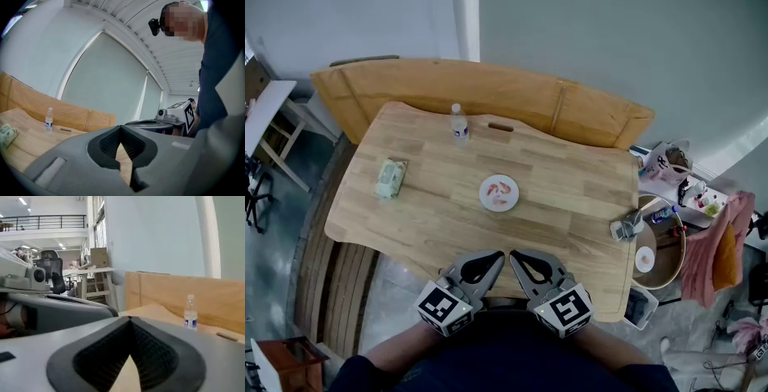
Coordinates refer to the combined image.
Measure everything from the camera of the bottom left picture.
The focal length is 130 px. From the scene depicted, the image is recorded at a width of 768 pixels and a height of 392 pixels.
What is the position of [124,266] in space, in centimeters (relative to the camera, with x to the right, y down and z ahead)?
(2.4, -42.6, 204.7)

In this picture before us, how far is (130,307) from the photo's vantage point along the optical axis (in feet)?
5.889

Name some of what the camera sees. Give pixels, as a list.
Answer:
- water bottle (191, 312)

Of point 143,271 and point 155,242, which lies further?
point 143,271

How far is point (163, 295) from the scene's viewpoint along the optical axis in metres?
1.112

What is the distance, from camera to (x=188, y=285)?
826 millimetres

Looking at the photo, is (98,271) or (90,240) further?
(90,240)

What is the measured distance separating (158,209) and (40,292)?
3.922ft

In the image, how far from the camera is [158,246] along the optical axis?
3.684ft

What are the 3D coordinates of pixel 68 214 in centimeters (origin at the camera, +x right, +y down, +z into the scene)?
(-289.8, -387.8, 559.3)

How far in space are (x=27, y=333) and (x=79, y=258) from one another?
6.775m

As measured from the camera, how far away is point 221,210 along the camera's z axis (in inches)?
23.98

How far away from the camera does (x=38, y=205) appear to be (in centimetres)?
502.0

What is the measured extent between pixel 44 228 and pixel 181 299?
729.8 centimetres

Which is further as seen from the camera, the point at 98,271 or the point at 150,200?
the point at 98,271

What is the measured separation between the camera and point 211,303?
68.0 cm

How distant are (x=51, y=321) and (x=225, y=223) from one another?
1.018m

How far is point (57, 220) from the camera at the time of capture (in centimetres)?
570.7
